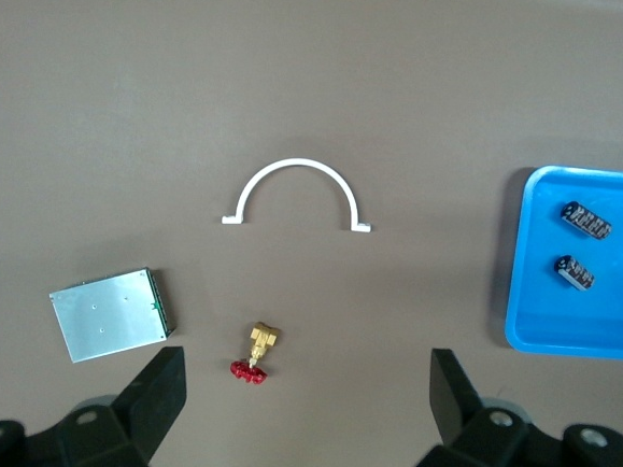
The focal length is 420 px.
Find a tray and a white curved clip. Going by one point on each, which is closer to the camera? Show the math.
Tray: pixel (608, 321), depth ~ 61.2 cm
White curved clip: pixel (228, 220), depth ~ 55.1 cm
Depths: 55.1 < 61.2
Answer: white curved clip
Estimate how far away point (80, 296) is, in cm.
54.0
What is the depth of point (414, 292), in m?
0.597
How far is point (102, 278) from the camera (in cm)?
55.3
